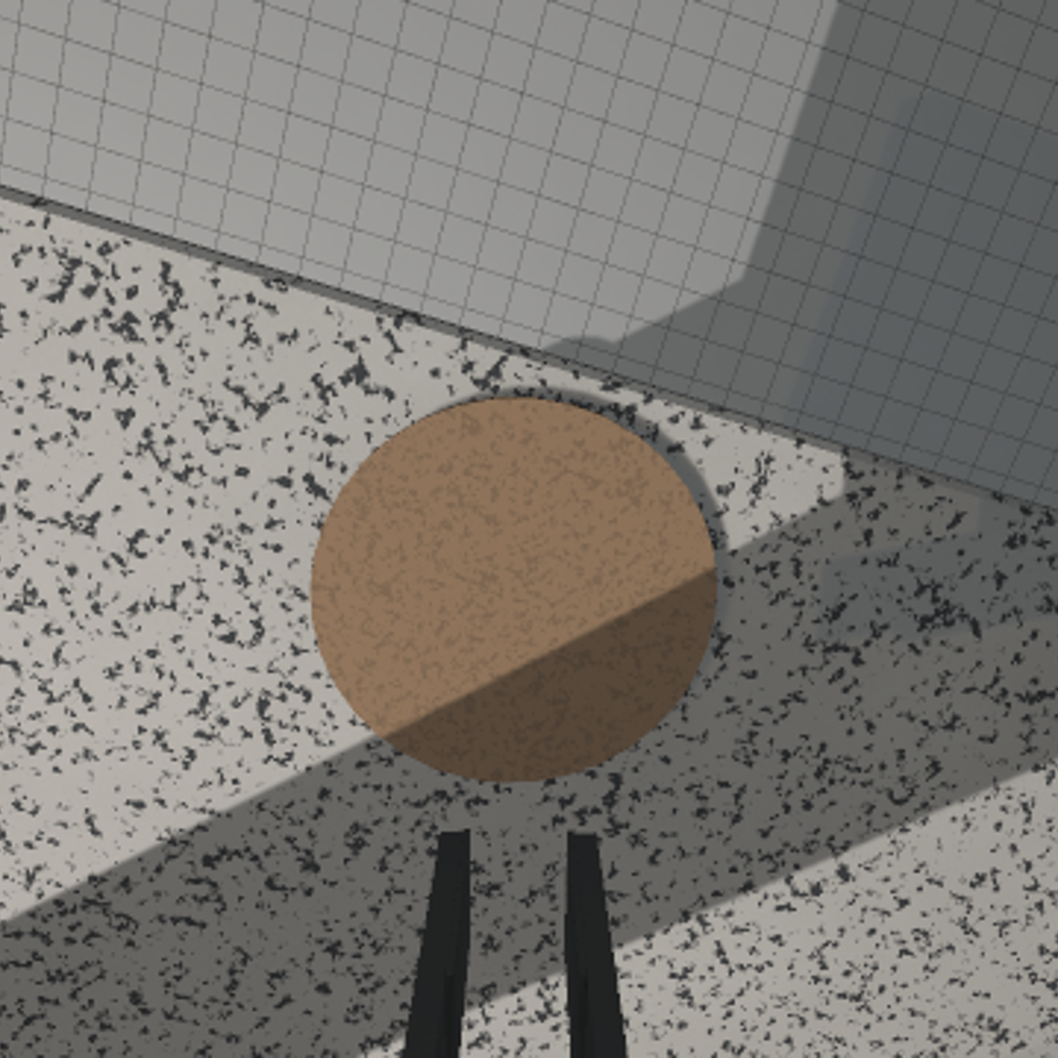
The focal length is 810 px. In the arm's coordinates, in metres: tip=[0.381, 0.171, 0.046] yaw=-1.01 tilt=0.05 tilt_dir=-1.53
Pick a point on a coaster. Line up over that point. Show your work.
Coaster: pixel (512, 589)
Where the gripper would land: (507, 663)
Error right in the picture ≈ 0.001 m
Error up in the picture ≈ 0.018 m
Picture right, in the arm's axes = (cos(yaw), sin(yaw)) = (cos(-1.01), sin(-1.01)) = (0.532, -0.847)
Picture up, in the arm's axes = (-sin(yaw), cos(yaw)) = (0.847, 0.532)
Move = error right · picture right + error up · picture up = 0.001 · (0.532, -0.847) + 0.018 · (0.847, 0.532) = (0.016, 0.009) m
Target = tip + move = (0.381, 0.171) + (0.016, 0.009) = (0.397, 0.180) m
Length of the move = √(0.016² + 0.009²) = 0.018 m
Lined up before the move (within 0.02 m)? 0.018 < 0.02, so yes
